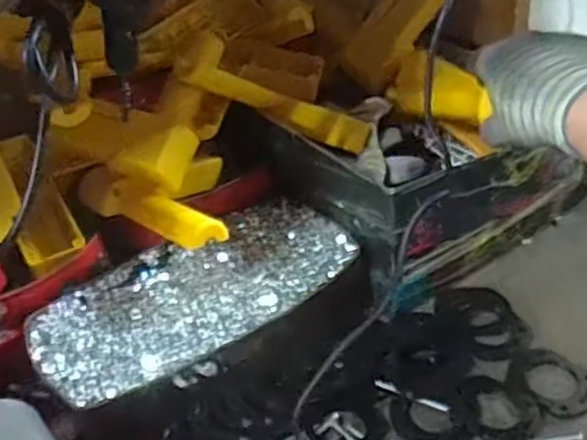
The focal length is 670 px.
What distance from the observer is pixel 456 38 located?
62.3 centimetres

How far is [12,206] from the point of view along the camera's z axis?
0.445m

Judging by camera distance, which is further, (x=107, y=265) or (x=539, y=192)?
(x=539, y=192)

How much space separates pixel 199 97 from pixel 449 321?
0.880 ft

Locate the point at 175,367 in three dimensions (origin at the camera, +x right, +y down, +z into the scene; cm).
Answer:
(-7.8, 9.6, 43.6)

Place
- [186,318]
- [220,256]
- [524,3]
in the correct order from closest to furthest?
[186,318], [220,256], [524,3]

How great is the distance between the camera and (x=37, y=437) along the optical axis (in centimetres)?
39.2

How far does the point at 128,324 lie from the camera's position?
1.525ft

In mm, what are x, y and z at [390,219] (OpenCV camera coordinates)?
(68, 0, 466)

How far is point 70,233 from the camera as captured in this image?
49.8cm

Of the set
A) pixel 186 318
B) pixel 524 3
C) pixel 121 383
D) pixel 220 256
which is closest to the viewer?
pixel 121 383

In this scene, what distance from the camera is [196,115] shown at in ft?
1.782

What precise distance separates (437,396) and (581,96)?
21.4cm

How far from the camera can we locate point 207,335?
1.484ft

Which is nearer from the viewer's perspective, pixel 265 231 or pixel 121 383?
pixel 121 383

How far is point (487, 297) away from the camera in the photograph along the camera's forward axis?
52.6 centimetres

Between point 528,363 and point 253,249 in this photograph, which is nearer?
point 528,363

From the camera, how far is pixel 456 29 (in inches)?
24.43

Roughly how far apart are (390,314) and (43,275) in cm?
25.8

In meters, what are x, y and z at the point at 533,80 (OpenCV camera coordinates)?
(0.155, -0.090, 0.434)

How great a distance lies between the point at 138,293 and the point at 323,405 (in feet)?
0.514

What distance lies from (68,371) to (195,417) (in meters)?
0.087
